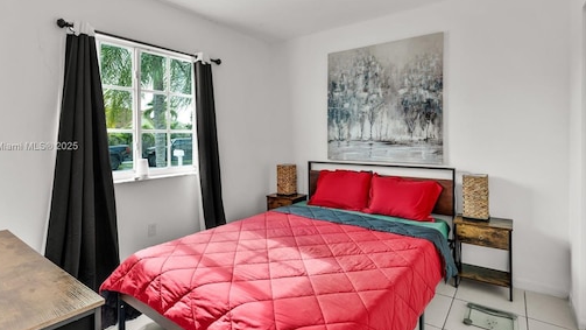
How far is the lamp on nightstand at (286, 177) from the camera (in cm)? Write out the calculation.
Endpoints: (287, 163), (287, 195)
Real size ≈ 38.7 cm
Apparent size = 195 - 163 = 32 px
Focal length ≈ 320 px
Depth = focal length · real size / apparent size = 320 · 38.7 / 32 = 387.0 cm
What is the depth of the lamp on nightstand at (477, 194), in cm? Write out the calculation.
Endpoints: (475, 174), (475, 220)
Real size ≈ 39.1 cm
Apparent size = 220 - 174 = 46 px
Depth = focal length · real size / apparent size = 320 · 39.1 / 46 = 272.0 cm
